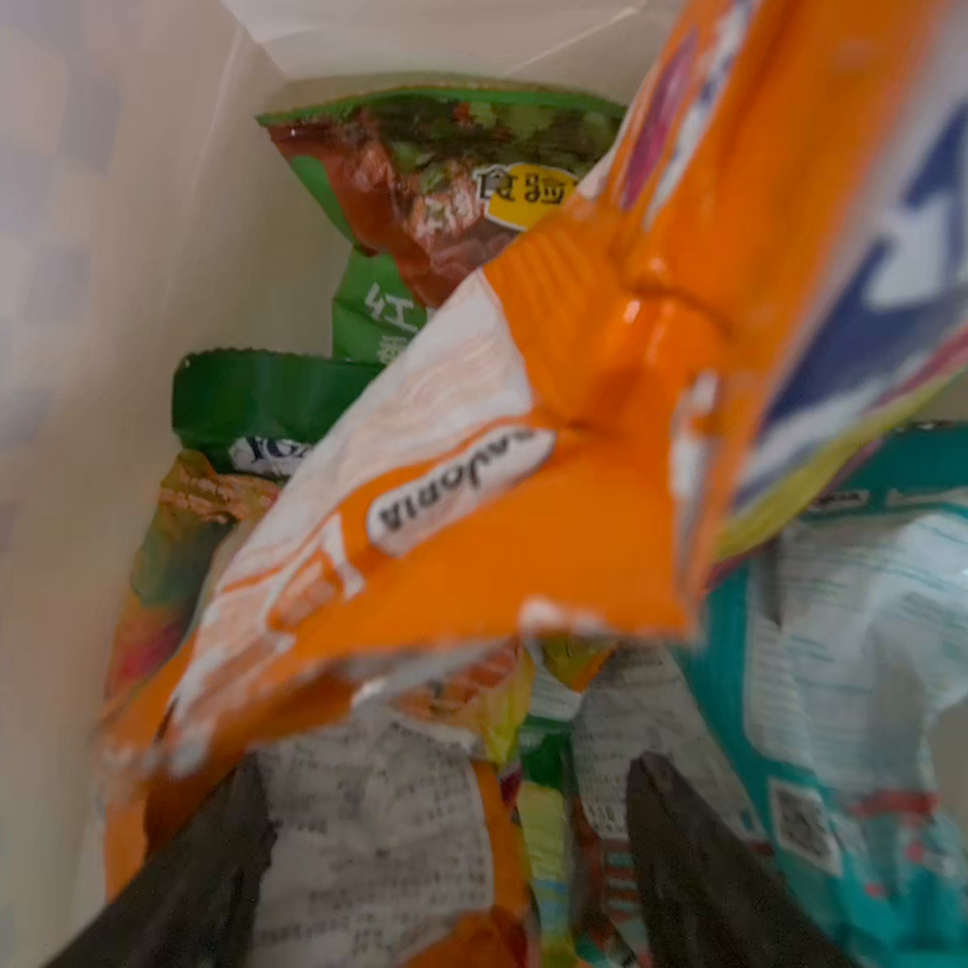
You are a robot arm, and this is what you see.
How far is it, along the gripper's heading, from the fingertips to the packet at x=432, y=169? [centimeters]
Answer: 7.8 centimeters
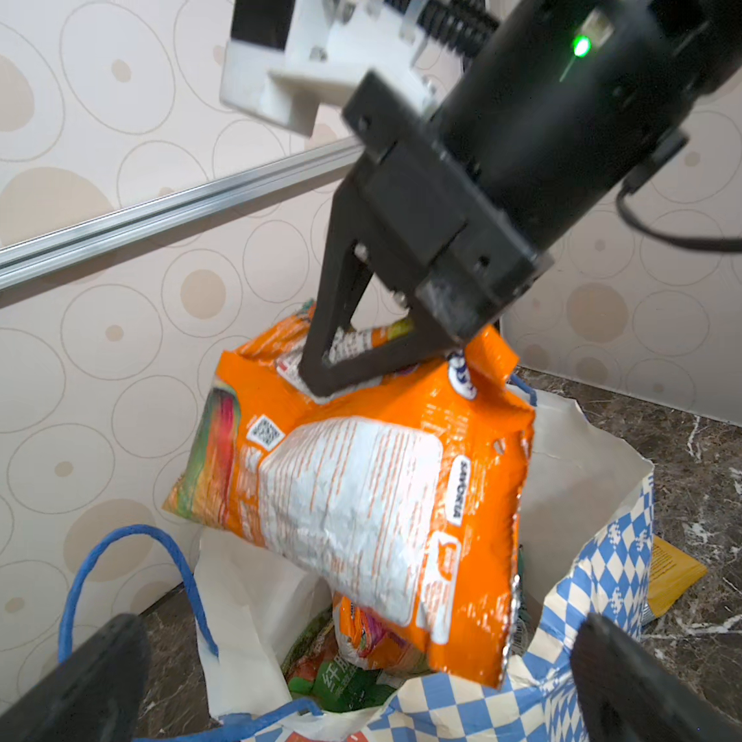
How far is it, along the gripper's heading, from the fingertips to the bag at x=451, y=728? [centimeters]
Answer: 3.7 centimeters
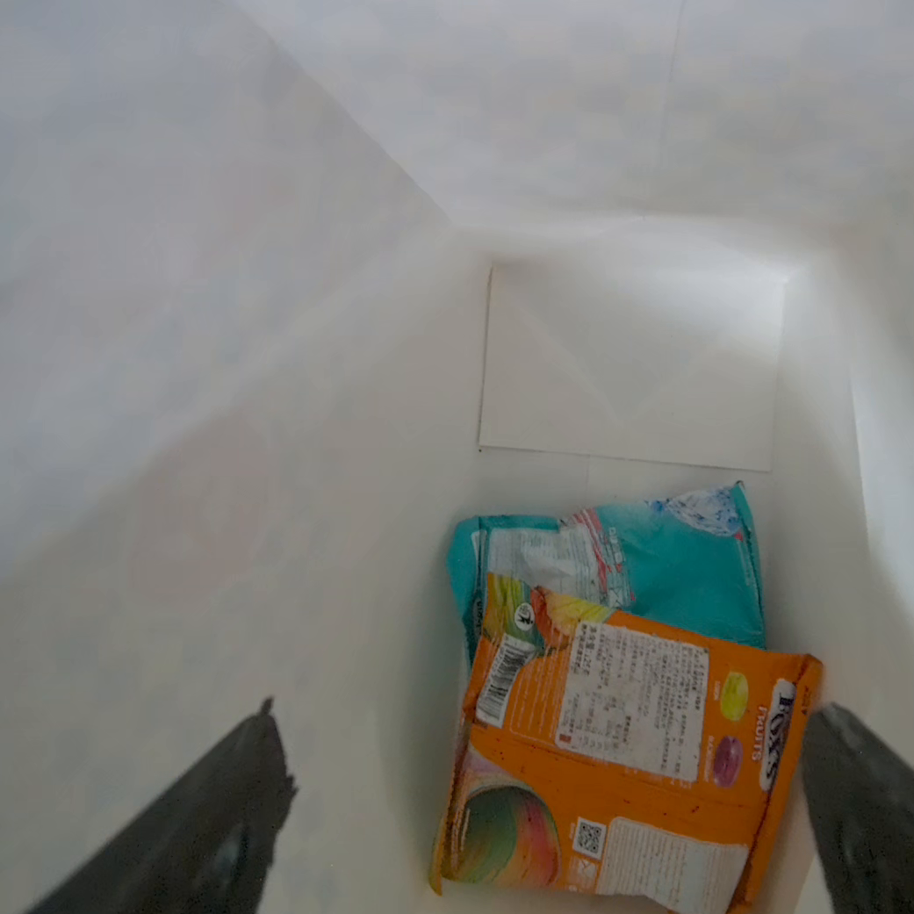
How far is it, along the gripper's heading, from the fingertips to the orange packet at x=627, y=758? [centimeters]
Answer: 9.7 centimeters
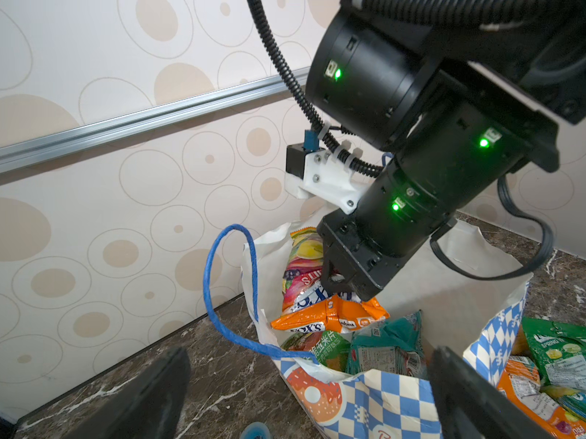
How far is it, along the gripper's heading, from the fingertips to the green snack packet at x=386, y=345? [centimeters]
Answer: 19.6 centimeters
